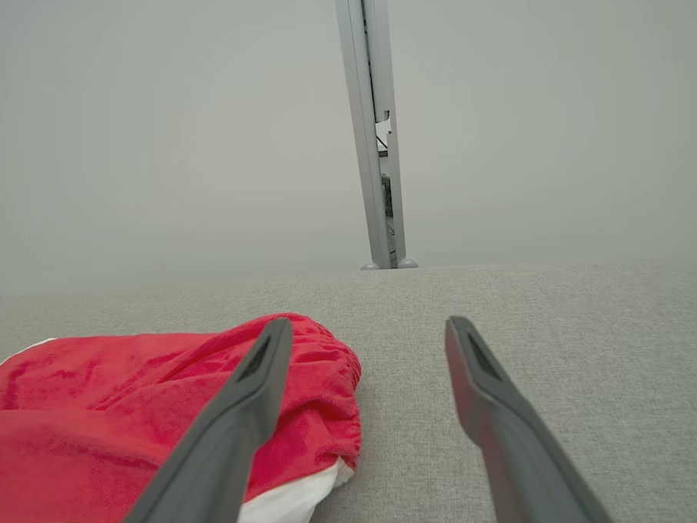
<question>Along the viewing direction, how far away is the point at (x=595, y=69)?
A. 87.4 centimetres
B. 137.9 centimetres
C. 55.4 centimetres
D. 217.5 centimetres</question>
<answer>C</answer>
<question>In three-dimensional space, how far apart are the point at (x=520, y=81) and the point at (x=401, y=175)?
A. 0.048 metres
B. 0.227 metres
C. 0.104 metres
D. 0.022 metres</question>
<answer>B</answer>
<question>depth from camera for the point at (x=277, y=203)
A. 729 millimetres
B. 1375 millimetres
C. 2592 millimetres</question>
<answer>A</answer>
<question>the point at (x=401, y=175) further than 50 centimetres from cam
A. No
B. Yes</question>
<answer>B</answer>
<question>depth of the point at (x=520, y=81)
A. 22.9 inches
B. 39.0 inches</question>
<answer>A</answer>
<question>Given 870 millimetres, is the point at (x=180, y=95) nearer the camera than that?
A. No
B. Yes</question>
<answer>B</answer>
